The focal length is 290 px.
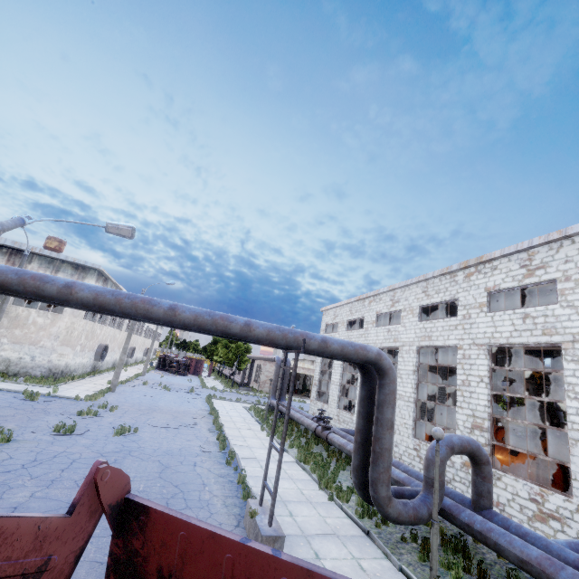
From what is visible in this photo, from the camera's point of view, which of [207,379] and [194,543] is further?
[207,379]

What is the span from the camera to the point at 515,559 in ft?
22.3

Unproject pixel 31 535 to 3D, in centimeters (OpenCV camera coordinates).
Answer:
(-187, 178, 210)

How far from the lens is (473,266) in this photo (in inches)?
595

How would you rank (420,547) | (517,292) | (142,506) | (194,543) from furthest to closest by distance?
(517,292)
(420,547)
(142,506)
(194,543)

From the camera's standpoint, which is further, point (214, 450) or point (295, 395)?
point (295, 395)

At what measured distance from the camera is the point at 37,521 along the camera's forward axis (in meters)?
2.13

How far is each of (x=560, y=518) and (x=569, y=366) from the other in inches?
197

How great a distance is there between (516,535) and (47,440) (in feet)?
52.8

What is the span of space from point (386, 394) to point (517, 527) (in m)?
4.82

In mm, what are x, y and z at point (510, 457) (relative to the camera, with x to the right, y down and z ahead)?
(10739, 8147, 14055)

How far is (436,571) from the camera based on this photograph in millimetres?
6828

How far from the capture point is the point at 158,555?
2637 millimetres

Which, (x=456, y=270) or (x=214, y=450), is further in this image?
(x=456, y=270)

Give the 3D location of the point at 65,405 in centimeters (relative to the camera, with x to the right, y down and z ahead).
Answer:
(-1320, 685, 1706)

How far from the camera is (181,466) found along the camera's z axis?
11.2 meters

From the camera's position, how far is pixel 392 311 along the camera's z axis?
20781mm

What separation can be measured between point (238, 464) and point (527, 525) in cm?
1096

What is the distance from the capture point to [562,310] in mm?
10961

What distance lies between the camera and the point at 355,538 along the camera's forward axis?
27.1 feet

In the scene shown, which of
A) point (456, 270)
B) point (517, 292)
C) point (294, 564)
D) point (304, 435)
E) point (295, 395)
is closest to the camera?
point (294, 564)

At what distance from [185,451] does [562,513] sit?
14038 mm

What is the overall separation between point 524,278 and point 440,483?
31.0 feet
